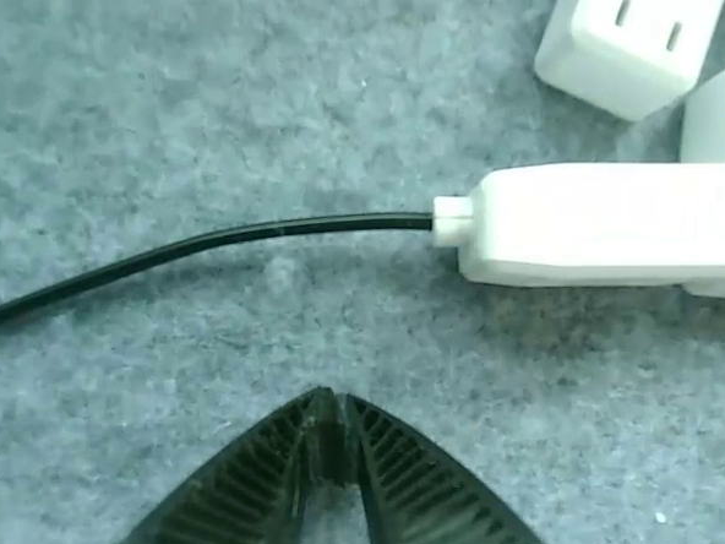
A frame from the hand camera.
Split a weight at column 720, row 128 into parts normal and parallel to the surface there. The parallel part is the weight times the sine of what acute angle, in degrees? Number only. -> 85
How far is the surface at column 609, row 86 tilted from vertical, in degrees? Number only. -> 7
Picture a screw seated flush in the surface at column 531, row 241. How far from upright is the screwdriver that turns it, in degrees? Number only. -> 6
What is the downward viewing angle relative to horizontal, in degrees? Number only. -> 84
